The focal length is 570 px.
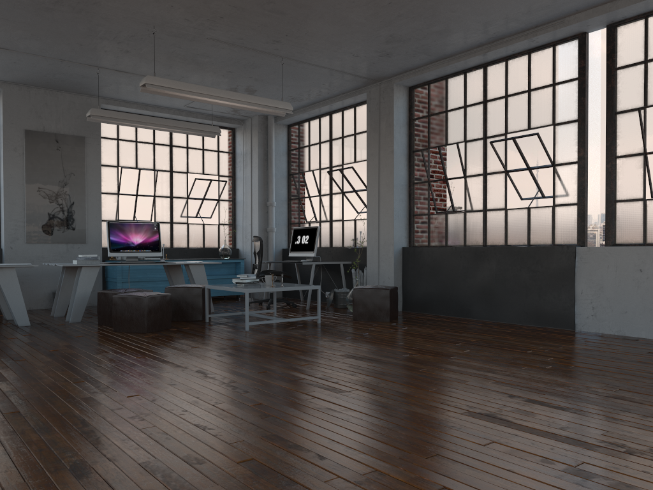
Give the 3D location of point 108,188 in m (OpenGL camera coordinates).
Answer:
(-3.58, 1.18, -9.27)

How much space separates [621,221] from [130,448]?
5.23m

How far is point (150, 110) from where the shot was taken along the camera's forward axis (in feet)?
30.7

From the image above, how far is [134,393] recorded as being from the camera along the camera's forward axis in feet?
11.1

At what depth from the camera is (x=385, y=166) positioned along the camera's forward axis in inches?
315

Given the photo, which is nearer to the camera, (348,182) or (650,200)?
(650,200)

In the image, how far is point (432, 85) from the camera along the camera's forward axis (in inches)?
304

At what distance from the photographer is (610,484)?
2052 millimetres

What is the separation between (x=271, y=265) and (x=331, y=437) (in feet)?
25.0

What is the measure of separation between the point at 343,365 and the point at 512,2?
392 cm

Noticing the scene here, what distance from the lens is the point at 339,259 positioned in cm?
907

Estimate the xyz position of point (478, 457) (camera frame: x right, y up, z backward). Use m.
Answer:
(0.62, -0.81, -2.31)

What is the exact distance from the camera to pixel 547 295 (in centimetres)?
624

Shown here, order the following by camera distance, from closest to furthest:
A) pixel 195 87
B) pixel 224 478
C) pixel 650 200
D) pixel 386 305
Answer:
1. pixel 224 478
2. pixel 650 200
3. pixel 195 87
4. pixel 386 305

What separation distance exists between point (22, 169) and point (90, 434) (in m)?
6.84

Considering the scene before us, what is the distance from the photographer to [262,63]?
727 cm

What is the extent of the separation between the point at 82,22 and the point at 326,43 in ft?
8.66

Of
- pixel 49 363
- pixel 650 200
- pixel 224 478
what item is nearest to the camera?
pixel 224 478

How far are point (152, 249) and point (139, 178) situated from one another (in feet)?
7.44

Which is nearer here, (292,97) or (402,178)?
(402,178)

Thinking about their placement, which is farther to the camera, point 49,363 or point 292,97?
point 292,97

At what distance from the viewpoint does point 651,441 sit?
2510mm

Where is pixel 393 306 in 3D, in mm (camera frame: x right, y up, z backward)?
(819, -557, -6882)
